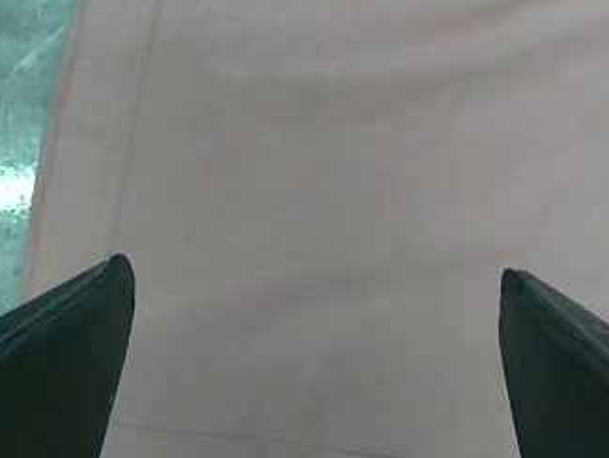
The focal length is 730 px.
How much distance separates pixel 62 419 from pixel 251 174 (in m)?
0.181

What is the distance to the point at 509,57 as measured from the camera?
31.9cm

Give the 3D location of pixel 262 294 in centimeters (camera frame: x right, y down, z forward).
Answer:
(-1.6, 2.5, 28.9)

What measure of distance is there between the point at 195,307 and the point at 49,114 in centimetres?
9.0

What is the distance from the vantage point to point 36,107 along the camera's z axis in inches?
10.75

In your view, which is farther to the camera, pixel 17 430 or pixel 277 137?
pixel 277 137

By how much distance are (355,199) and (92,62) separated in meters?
0.115

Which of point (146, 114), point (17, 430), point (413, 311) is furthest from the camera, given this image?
point (413, 311)

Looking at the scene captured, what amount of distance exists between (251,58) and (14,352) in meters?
0.210

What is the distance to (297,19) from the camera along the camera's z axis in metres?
0.298

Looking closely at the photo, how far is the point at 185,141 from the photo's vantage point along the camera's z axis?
0.285 meters

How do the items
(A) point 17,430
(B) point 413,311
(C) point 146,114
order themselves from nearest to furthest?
1. (A) point 17,430
2. (C) point 146,114
3. (B) point 413,311

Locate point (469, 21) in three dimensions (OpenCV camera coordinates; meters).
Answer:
(0.073, -0.092, 0.315)

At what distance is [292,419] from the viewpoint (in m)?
0.290

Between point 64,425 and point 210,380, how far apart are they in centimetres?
16.7

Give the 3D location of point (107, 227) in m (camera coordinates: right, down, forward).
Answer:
(-0.073, -0.001, 0.277)

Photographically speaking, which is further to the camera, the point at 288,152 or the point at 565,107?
the point at 565,107

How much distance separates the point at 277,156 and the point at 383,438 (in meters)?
0.122

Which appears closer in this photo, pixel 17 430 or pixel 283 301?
pixel 17 430

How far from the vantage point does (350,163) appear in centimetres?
30.0

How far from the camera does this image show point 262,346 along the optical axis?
28.8cm

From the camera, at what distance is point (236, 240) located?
0.288 metres

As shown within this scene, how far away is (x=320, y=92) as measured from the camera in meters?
0.298
